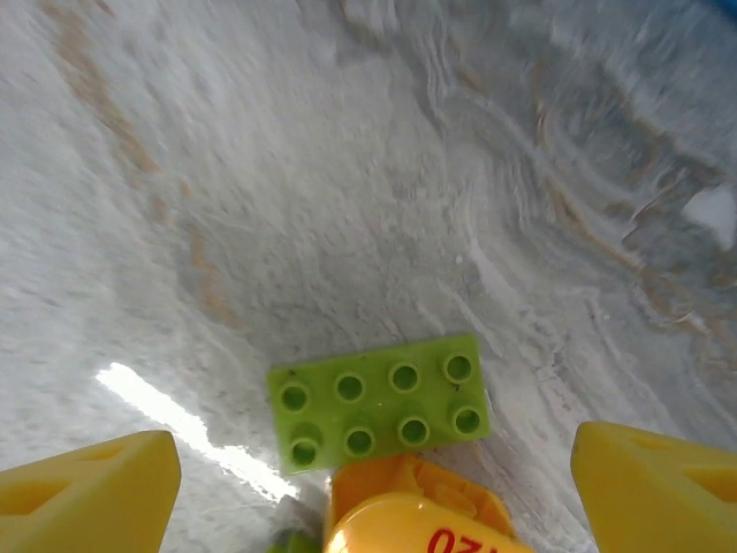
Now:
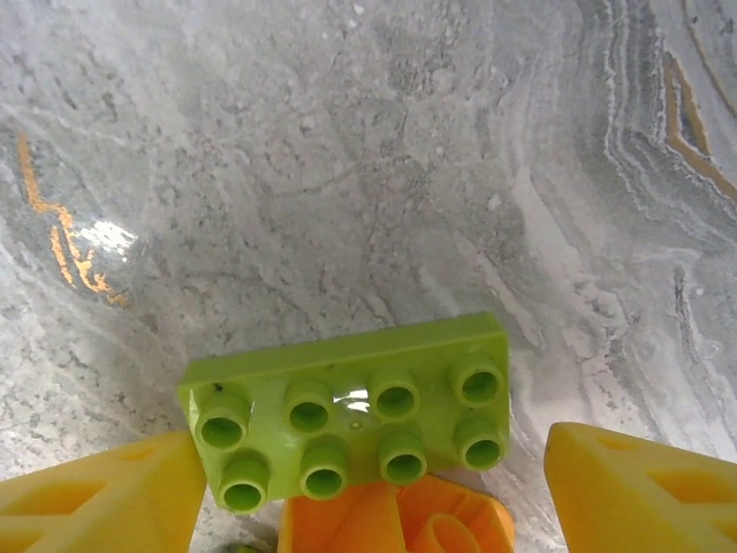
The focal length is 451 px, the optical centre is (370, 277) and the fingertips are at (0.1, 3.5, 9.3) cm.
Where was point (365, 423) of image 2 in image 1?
[386, 402]
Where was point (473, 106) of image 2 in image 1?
[440, 206]
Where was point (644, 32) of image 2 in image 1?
[529, 167]
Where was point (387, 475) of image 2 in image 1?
[402, 437]
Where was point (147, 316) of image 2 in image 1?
[248, 334]
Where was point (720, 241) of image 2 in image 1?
[610, 282]
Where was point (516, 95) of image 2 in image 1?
[463, 199]
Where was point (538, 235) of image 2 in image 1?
[489, 279]
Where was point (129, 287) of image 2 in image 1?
[240, 314]
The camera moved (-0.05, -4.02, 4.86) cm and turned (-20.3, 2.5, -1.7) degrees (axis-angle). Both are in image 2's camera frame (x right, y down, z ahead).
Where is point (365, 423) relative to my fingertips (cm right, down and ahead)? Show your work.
Match in image 1: (386, 402)
Lens distortion: small
Corrected for the turn = (386, 402) rotated by (20.3, -2.5, 1.7) degrees = (365, 239)
Disparity in y = 239 − 423 = -184 px
Pixels from centre = 239 − 277 = -38 px
Depth = (focal length × move down − pixels from centre × move ahead) / disparity = (451 × (-4.02) − (-38) × 4.86) / (-184) = (-1813.02 − (-184.68)) / (-184) = -1628.34 / (-184) = 8.8 cm
Right of the camera = (x − centre x) × depth / focal length = (365 − 370) × 8.8 / 451 = -0.1 cm
Down from the camera = (y − centre y) × depth / focal length = (423 − 277) × 8.8 / 451 = 2.8 cm
Offset = (right, down, depth) − fingertips = (-0.1, 2.8, 8.8) − (0.1, 3.5, 9.3) = (-0.2, -0.7, -0.5) cm
Would closing now pinch that exact spot? yes
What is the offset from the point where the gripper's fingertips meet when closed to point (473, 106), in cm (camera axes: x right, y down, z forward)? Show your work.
Match in image 1: (440, 206)
Lens distortion: small
Corrected for the turn = (440, 206) rotated by (20.3, -2.5, 1.7) degrees = (432, 28)
Disparity in y = 28 − 106 = -78 px
Pixels from centre = 28 − 277 = -249 px
Depth = (focal length × move down − pixels from centre × move ahead) / disparity = (451 × (-4.02) − (-249) × 4.86) / (-78) = (-1813.02 − (-1210.14)) / (-78) = -602.88 / (-78) = 7.7 cm
Right of the camera = (x − centre x) × depth / focal length = (473 − 370) × 7.7 / 451 = 1.8 cm
Down from the camera = (y − centre y) × depth / focal length = (106 − 277) × 7.7 / 451 = -2.9 cm
Offset = (right, down, depth) − fingertips = (1.8, -2.9, 7.7) − (0.1, 3.5, 9.3) = (1.7, -6.4, -1.6) cm
Would closing now pinch that exact spot? no
